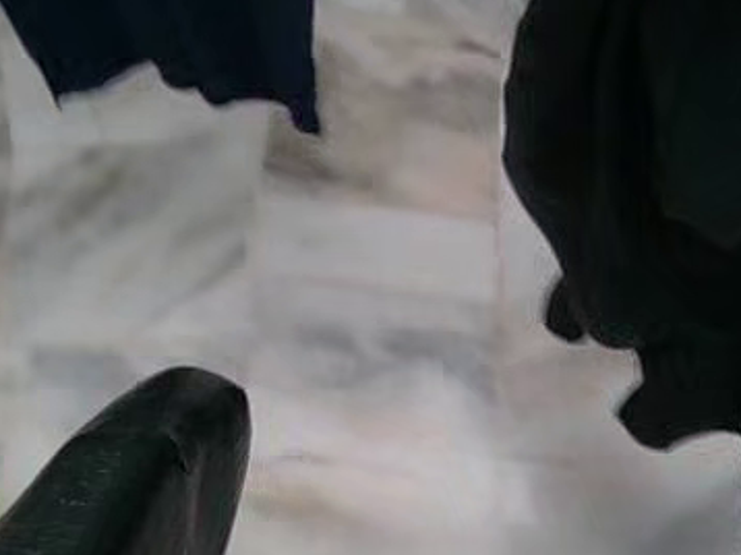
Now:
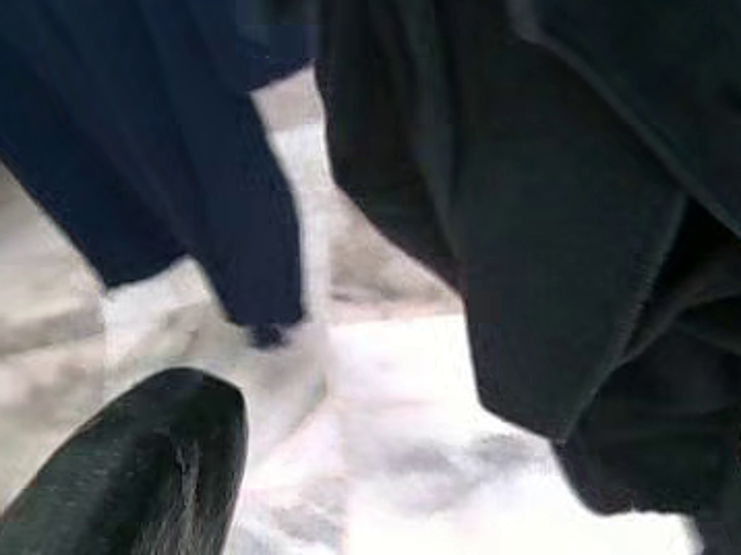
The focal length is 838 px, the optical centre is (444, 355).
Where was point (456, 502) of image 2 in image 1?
[356, 383]
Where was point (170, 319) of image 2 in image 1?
[88, 154]
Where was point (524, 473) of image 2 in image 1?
[426, 368]
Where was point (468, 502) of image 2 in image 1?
[368, 385]
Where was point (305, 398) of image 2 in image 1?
[220, 260]
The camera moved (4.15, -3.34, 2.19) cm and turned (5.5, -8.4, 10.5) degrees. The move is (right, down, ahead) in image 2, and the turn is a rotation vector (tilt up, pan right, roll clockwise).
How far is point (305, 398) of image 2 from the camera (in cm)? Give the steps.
In image 1: (220, 260)
Lens distortion: small
With the camera's turn undone = (220, 260) rotated by (-5.5, 8.4, -10.5) degrees = (342, 372)
Parallax in x = 342 - 305 = 37 px
Pixels from centre = 342 - 444 = -102 px
Depth = (focal length * move right - pixels from centre * move ahead) / parallax = (838 * 4.15 - (-102) * 2.19) / 37 = (3477.7 - (-223.38)) / 37 = 3701.08 / 37 = 100.0 cm
